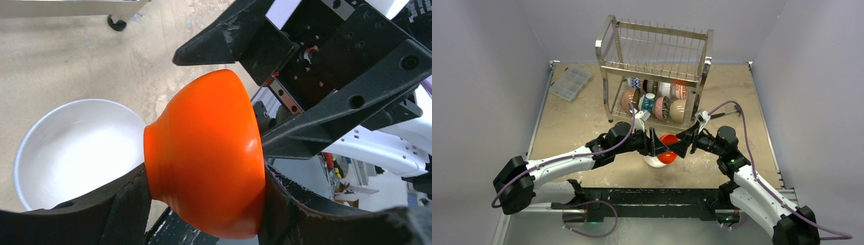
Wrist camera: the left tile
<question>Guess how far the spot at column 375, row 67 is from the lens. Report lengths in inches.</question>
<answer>5.1 inches, roughly.</answer>
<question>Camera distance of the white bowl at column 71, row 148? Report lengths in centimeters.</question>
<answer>Somewhere near 23.4 centimeters.</answer>
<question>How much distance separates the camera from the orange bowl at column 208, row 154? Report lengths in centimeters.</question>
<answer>Around 10.4 centimeters.</answer>
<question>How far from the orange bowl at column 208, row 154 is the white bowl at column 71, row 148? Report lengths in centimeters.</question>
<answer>Straight line: 20.3 centimeters.</answer>
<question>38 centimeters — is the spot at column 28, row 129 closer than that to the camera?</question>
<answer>Yes</answer>
